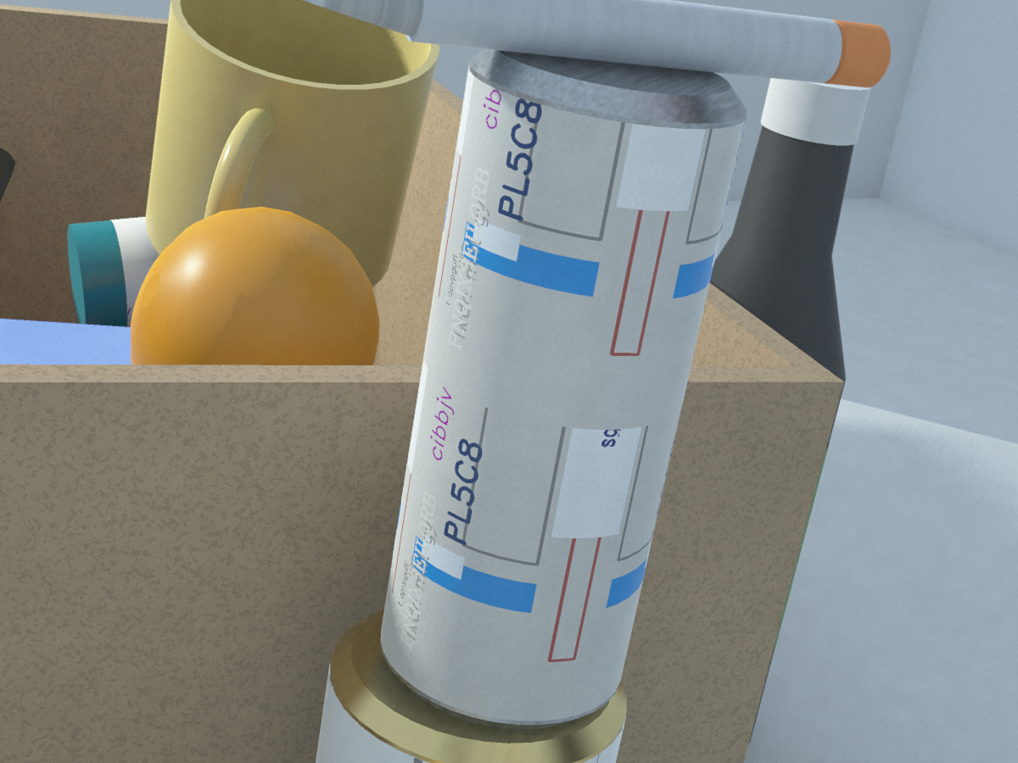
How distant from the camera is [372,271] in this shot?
1.870 ft

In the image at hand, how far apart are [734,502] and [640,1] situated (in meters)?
0.162

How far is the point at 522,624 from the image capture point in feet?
1.025

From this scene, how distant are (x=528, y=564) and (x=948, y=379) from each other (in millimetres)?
2825

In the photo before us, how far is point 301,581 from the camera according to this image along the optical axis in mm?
375

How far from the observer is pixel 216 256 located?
0.430m

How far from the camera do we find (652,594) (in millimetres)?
418

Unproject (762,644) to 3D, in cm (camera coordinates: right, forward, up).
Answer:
(7.0, 44.0, -7.3)

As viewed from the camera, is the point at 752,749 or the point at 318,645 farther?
the point at 752,749

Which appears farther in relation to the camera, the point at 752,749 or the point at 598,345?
the point at 752,749

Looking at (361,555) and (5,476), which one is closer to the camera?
(5,476)

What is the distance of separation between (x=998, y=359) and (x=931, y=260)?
26.20 inches

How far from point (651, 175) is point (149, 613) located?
16.3 cm

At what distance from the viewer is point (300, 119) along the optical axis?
1.669 ft

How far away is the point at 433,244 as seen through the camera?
657 mm

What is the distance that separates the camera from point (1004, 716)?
603mm

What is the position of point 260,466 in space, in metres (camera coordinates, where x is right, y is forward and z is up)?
(-0.056, 0.358, -0.019)

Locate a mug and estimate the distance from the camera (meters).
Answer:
[288,122], 0.509 meters
